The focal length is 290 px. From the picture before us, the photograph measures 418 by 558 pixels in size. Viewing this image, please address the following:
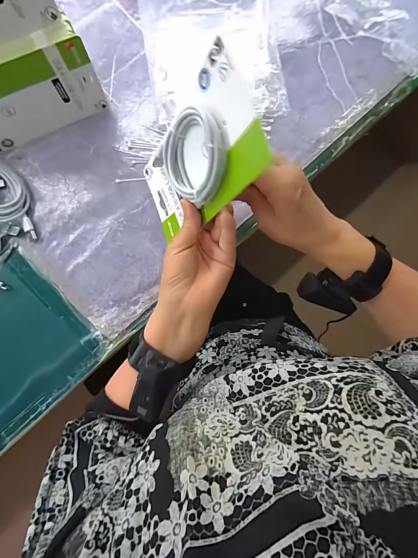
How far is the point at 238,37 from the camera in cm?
42.8

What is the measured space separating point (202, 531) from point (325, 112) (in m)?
0.512

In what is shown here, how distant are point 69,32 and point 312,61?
0.342m

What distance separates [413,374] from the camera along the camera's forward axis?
283 mm

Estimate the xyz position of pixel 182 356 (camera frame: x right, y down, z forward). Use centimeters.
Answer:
(-2.8, 8.2, 30.9)

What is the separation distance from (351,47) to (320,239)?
36.8cm

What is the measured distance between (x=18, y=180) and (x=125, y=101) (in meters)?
0.187

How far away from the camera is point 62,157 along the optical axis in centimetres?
41.0

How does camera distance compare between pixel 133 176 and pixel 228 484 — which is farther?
pixel 133 176

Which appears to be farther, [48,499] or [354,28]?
[354,28]

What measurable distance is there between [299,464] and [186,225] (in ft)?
0.713

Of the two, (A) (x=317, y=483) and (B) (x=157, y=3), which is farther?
(B) (x=157, y=3)

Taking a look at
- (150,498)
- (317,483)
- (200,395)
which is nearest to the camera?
(317,483)

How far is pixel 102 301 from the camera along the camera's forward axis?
1.281 feet

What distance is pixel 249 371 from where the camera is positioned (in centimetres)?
27.8

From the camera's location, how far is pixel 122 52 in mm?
430

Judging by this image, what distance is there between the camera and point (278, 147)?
0.431m

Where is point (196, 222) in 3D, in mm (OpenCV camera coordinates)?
(-13, -56, 290)

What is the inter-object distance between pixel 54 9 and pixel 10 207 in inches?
8.97

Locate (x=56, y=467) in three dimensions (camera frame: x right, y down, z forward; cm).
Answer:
(-16.0, 19.7, 30.5)

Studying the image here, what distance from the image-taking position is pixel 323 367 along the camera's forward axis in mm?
249

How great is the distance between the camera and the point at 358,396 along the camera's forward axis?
21.4cm

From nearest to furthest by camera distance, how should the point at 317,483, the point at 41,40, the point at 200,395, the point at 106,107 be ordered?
the point at 317,483
the point at 200,395
the point at 41,40
the point at 106,107
